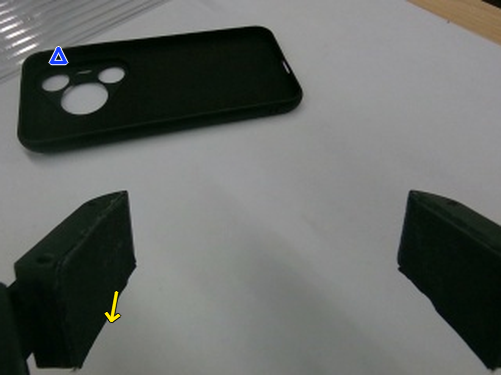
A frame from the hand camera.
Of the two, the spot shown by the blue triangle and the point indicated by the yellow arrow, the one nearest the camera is the point indicated by the yellow arrow.
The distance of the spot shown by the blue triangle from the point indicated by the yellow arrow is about 18.1 cm.
